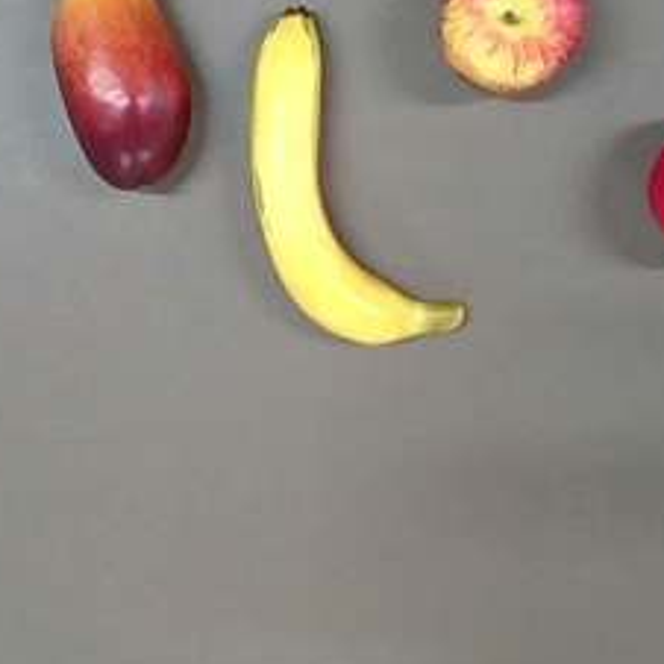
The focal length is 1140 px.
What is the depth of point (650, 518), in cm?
64.8
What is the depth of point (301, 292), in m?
0.615
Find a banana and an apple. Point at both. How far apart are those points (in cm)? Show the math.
Banana: pixel (333, 289), depth ≈ 61.2 cm
Apple: pixel (515, 4), depth ≈ 54.7 cm
Difference in the image plane ≈ 15.7 cm
Depth difference = 61.2 - 54.7 = 6.5 cm
Total distance = √(difference in the image plane² + depth difference²) = √(15.7² + 6.5²) = 17.0 cm
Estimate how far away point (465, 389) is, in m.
0.648
